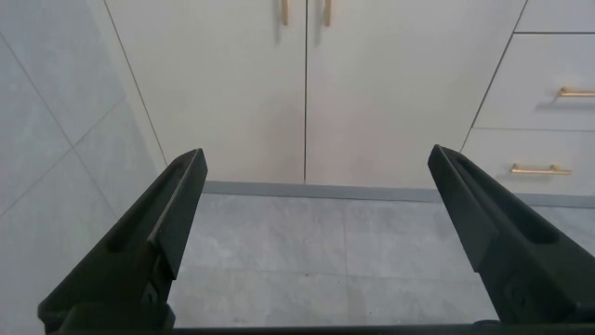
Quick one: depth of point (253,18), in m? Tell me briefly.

Approximately 0.591 meters.

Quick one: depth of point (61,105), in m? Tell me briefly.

Approximately 0.544 meters.

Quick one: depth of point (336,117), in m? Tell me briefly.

Approximately 0.742 meters.

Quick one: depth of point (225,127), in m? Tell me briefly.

Approximately 0.783 meters.

